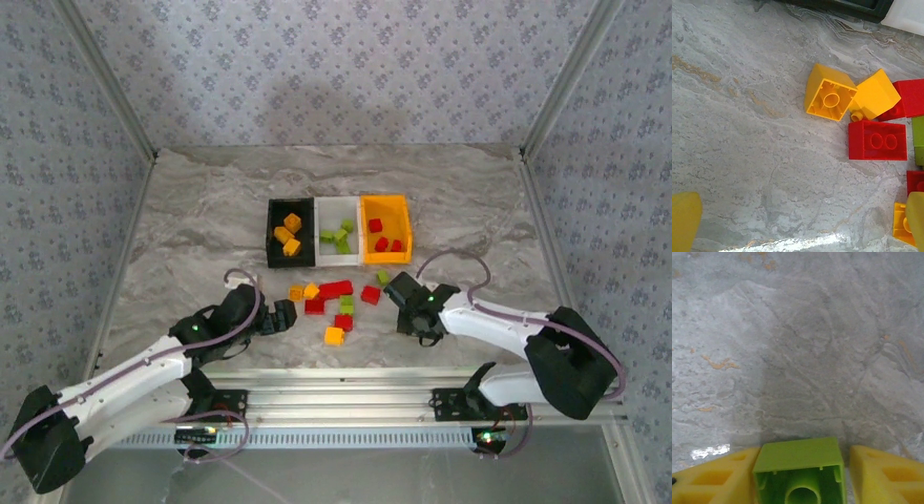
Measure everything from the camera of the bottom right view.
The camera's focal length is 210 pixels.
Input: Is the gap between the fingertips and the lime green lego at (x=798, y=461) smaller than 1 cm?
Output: no
